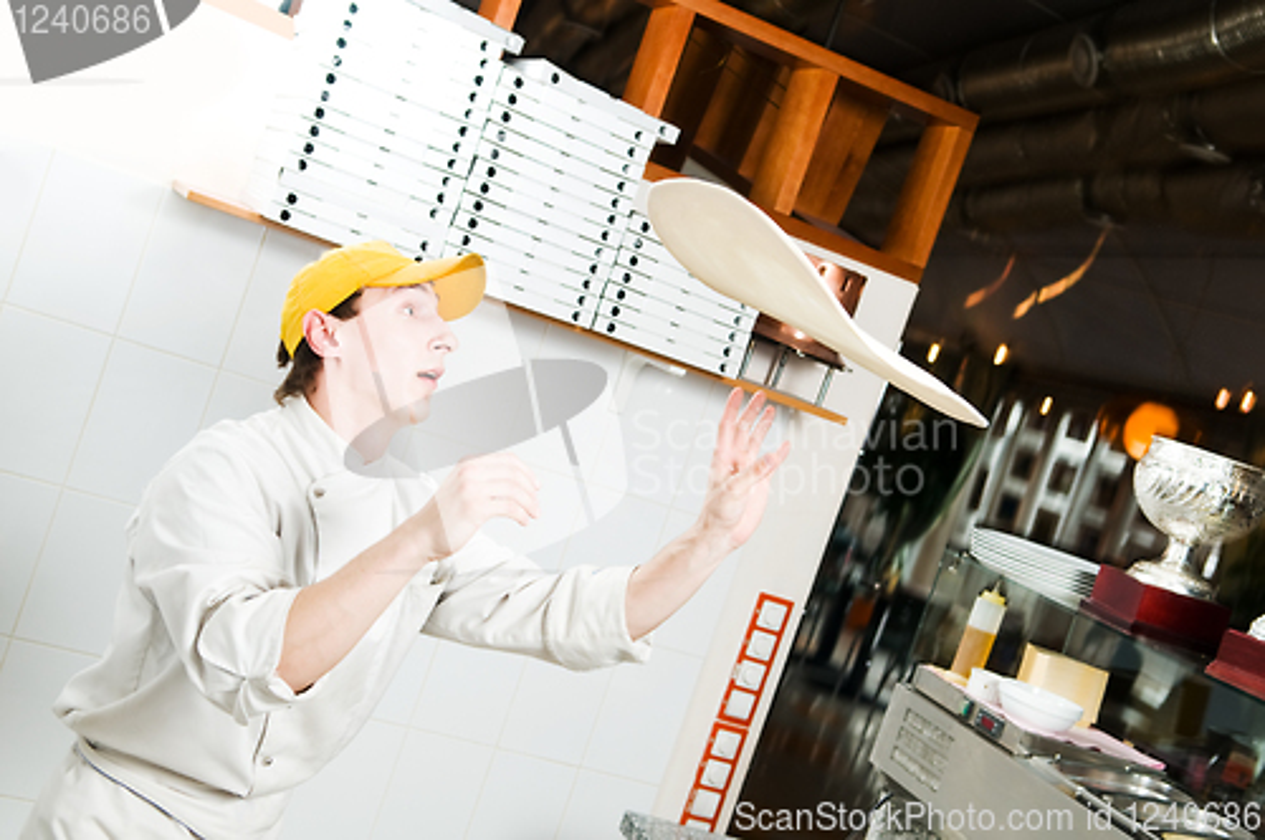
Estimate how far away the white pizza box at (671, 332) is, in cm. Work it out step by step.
Opposite edges: (594, 326), (748, 336)
True span: about 40.1 cm
Span in the image = sqrt((748 - 594)^2 + (336 - 326)^2) = 154 px
Focal length: about 1050 px
Distance = focal length * true span / span in the image = 1050 * 40.1 / 154 = 273.4 cm
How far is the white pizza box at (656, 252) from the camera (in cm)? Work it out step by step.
Opposite edges: (617, 261), (679, 263)
True span: about 15.9 cm
Span in the image = sqrt((679 - 617)^2 + (263 - 261)^2) = 62 px
Distance = focal length * true span / span in the image = 1050 * 15.9 / 62 = 269.3 cm
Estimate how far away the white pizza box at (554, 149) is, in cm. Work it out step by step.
Opposite edges: (485, 133), (628, 157)
True span: about 35.1 cm
Span in the image = sqrt((628 - 485)^2 + (157 - 133)^2) = 145 px
Distance = focal length * true span / span in the image = 1050 * 35.1 / 145 = 254.2 cm
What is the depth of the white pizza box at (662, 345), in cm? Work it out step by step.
Opposite edges: (595, 329), (743, 353)
True span: about 38.6 cm
Span in the image = sqrt((743 - 595)^2 + (353 - 329)^2) = 150 px
Distance = focal length * true span / span in the image = 1050 * 38.6 / 150 = 270.2 cm
